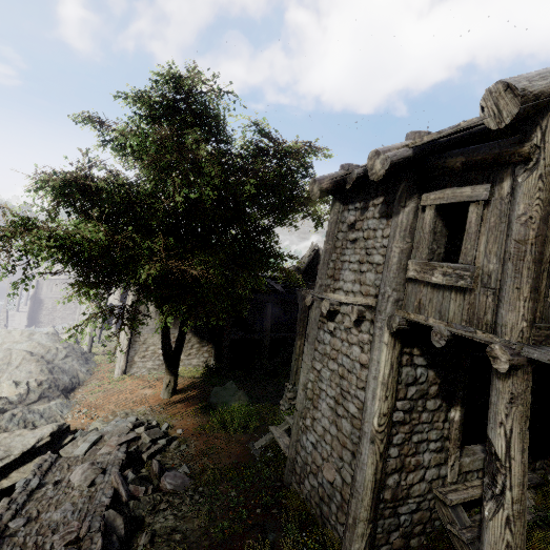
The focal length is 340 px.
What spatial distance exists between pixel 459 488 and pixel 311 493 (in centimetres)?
299

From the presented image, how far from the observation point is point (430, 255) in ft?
18.5

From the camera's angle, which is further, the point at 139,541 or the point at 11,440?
the point at 11,440

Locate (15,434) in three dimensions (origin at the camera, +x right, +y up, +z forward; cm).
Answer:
(-778, -476, 1112)

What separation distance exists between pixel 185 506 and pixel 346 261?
22.0ft

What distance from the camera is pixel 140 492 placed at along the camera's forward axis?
8610 mm

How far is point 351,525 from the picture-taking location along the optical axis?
6095mm

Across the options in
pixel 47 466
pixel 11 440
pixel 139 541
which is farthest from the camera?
pixel 11 440

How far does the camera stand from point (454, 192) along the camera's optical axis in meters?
5.11

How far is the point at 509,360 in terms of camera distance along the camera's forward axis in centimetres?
388

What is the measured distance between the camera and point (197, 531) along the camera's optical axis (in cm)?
746

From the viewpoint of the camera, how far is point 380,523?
19.9 ft

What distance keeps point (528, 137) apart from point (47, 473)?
12.1 metres

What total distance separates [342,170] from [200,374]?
1513cm

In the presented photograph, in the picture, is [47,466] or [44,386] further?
[44,386]

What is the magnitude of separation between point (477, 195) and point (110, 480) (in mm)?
9905

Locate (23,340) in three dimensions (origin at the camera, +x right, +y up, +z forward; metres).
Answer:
(-14.22, -3.61, 20.56)

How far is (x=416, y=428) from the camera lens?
634cm

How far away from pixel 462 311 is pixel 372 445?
2.86 m

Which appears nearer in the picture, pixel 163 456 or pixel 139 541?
pixel 139 541

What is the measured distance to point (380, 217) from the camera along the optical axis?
22.4 ft

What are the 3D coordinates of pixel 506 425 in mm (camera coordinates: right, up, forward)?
(2790, -1790, 3997)

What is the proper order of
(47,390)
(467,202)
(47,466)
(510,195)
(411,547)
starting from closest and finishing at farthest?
(510,195)
(467,202)
(411,547)
(47,466)
(47,390)
